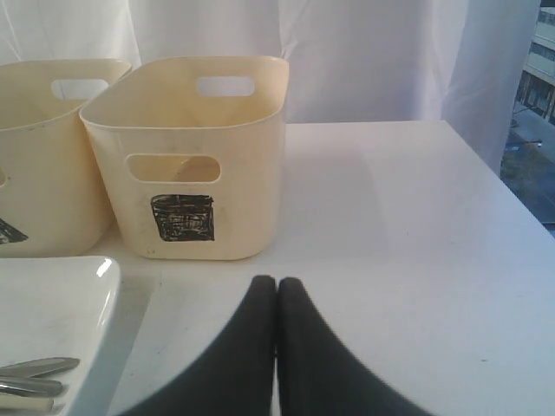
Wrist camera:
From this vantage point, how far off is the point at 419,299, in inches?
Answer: About 14.8 inches.
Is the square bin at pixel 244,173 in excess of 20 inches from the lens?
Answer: No.
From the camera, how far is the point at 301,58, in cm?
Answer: About 73.1 centimetres.
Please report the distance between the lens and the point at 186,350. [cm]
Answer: About 33.2 centimetres.
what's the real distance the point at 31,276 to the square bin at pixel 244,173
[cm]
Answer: About 21.0 centimetres.
